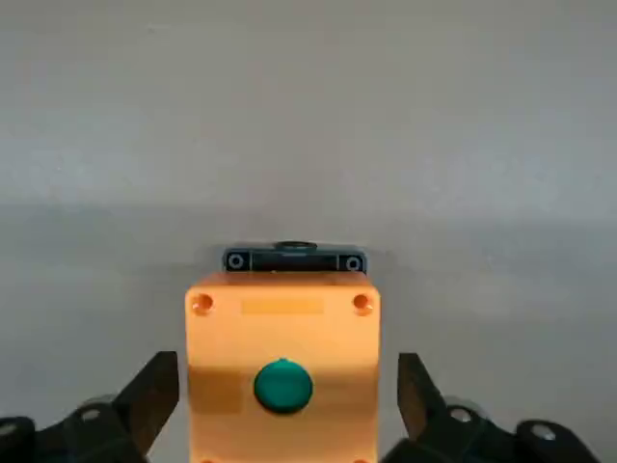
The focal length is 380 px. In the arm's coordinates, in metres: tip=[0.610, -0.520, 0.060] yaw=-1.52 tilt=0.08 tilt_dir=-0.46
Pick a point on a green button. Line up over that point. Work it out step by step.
Green button: pixel (283, 385)
Spot straight below the gripper: (290, 358)
Error right in the image ≈ -0.001 m
Error up in the image ≈ -0.001 m
Image right, in the arm's axes = (cos(yaw), sin(yaw)) = (cos(-1.52), sin(-1.52)) = (0.051, -0.999)
Image up, in the arm's axes = (-sin(yaw), cos(yaw)) = (0.999, 0.051)
Move = error right · image right + error up · image up = -0.001 · (0.051, -0.999) + (-0.001) · (0.999, 0.051) = (-0.001, 0.001) m
New position = tip + move = (0.610, -0.520) + (-0.001, 0.001) = (0.609, -0.519) m
Length of the move = √((-0.001)² + 0.001²) = 0.001 m
Already lined up (within 0.02 m)? 0.001 < 0.02, so yes
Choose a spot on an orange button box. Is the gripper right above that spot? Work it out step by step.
Orange button box: pixel (281, 319)
Spot straight below the gripper: (290, 358)
Error right in the image ≈ -0.002 m
Error up in the image ≈ 0.023 m
Image right, in the arm's axes = (cos(yaw), sin(yaw)) = (cos(-1.52), sin(-1.52)) = (0.051, -0.999)
Image up, in the arm's axes = (-sin(yaw), cos(yaw)) = (0.999, 0.051)
Move = error right · image right + error up · image up = -0.002 · (0.051, -0.999) + 0.023 · (0.999, 0.051) = (0.023, 0.003) m
New position = tip + move = (0.610, -0.520) + (0.023, 0.003) = (0.633, -0.517) m
Length of the move = √(0.023² + 0.003²) = 0.023 m
Lined up (within 0.02 m)? 0.023 ≥ 0.02, so no
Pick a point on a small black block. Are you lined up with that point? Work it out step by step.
Small black block: pixel (294, 261)
Spot straight below the gripper: (290, 358)
Error right in the image ≈ 0.002 m
Error up in the image ≈ 0.037 m
Image right, in the arm's axes = (cos(yaw), sin(yaw)) = (cos(-1.52), sin(-1.52)) = (0.051, -0.999)
Image up, in the arm's axes = (-sin(yaw), cos(yaw)) = (0.999, 0.051)
Move = error right · image right + error up · image up = 0.002 · (0.051, -0.999) + 0.037 · (0.999, 0.051) = (0.037, 0.000) m
New position = tip + move = (0.610, -0.520) + (0.037, 0.000) = (0.647, -0.520) m
Length of the move = √(0.037² + 0.000²) = 0.037 m
Lined up (within 0.02 m)? 0.037 ≥ 0.02, so no
